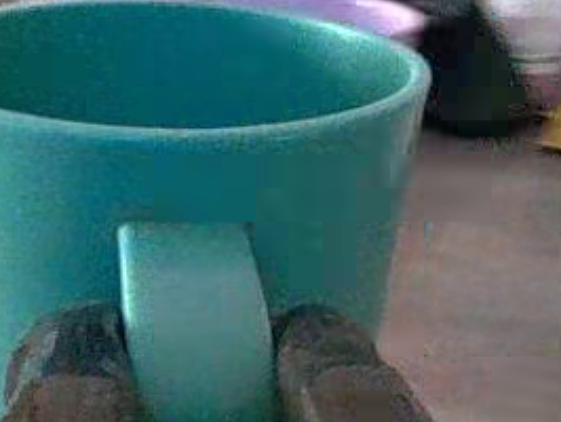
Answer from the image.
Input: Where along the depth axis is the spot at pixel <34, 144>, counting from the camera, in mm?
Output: Close to 96 mm.
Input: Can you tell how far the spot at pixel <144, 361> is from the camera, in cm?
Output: Around 8.0 cm.
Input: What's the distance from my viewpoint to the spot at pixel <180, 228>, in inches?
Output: Its depth is about 3.8 in.
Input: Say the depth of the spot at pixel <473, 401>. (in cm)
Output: The spot at pixel <473, 401> sits about 22.6 cm away.
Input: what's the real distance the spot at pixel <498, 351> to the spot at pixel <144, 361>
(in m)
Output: It's about 0.187 m.
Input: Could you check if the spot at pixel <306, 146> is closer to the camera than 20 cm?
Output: Yes
